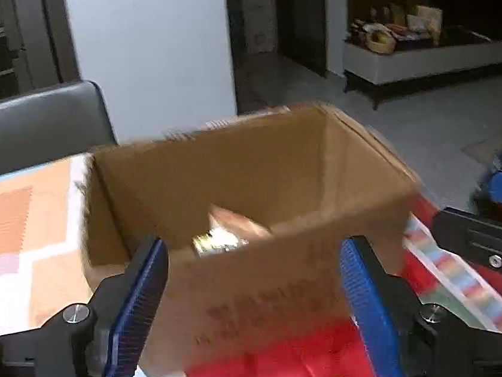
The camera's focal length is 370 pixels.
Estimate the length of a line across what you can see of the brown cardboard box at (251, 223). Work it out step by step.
Actual span ≈ 19.5 cm
Edge pixels: (230, 123), (276, 341)
Span in the image = √((276 − 230)² + (341 − 123)²) = 223 px
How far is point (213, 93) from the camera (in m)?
1.504
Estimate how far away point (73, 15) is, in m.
1.146
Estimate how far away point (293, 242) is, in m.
0.219
